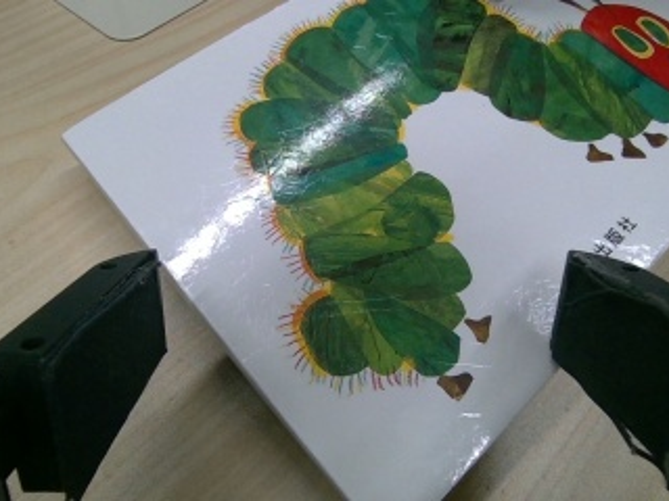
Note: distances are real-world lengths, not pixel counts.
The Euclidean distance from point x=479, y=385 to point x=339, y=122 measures 2.8 in.
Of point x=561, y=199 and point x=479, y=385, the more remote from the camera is point x=561, y=199.
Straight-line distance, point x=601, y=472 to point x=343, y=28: 5.4 in.
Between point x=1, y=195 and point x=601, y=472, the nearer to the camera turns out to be point x=601, y=472.
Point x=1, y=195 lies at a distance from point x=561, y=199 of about 6.1 in.
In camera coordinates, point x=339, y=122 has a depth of 4.7 in.
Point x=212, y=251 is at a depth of 4.0 in.
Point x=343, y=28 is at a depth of 5.4 in.
